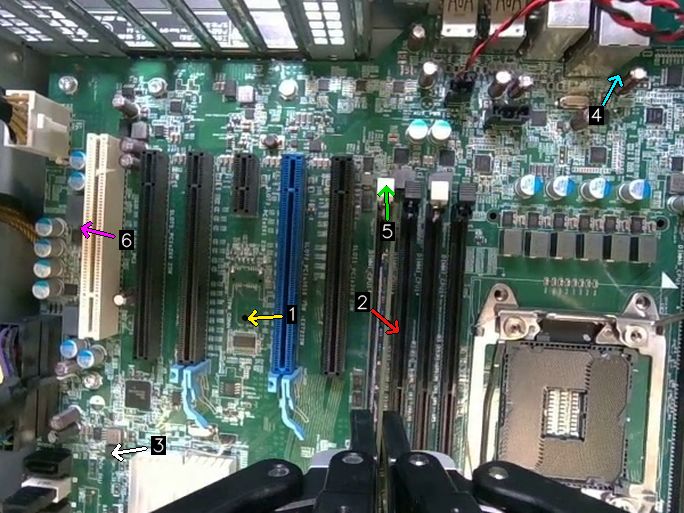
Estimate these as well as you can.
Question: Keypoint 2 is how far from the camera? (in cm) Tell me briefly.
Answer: 18.9 cm.

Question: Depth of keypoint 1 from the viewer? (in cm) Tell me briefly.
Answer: It's 19.6 cm away.

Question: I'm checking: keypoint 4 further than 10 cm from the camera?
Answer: Yep.

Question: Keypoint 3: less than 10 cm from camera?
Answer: Nope.

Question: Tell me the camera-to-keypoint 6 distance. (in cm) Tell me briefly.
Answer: The camera is 19.9 cm from keypoint 6.

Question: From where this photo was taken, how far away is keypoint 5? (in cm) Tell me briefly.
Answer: Maybe 17.2 cm.

